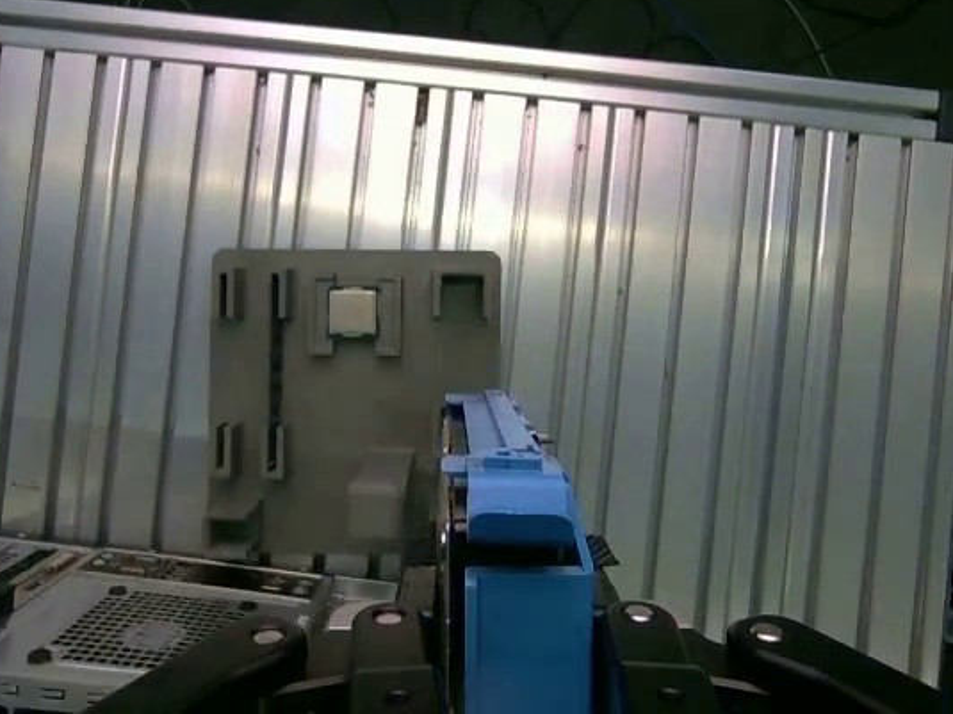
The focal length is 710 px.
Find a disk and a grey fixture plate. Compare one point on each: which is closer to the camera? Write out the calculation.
Disk: at (494, 467), depth: about 14.0 cm
Grey fixture plate: at (355, 396), depth: about 50.4 cm
Depths: 14.0 < 50.4
Answer: disk
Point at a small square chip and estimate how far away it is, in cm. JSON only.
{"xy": [353, 314], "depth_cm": 49.4}
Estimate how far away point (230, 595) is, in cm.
44.6
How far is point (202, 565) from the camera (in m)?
0.490
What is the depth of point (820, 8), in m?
1.371
